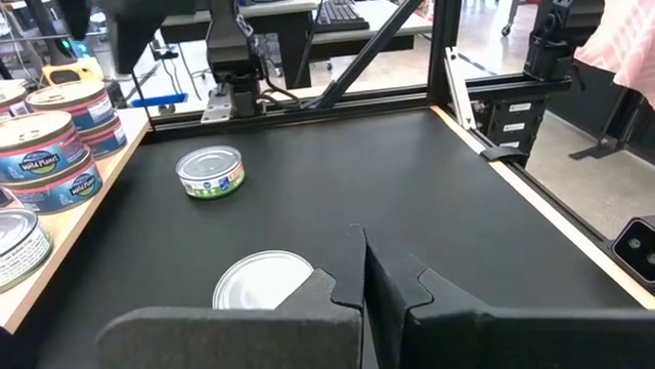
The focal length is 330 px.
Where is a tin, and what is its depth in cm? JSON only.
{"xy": [210, 167], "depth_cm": 43.6}
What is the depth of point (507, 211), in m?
0.378
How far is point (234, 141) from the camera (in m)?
0.563
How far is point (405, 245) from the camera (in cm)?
34.6
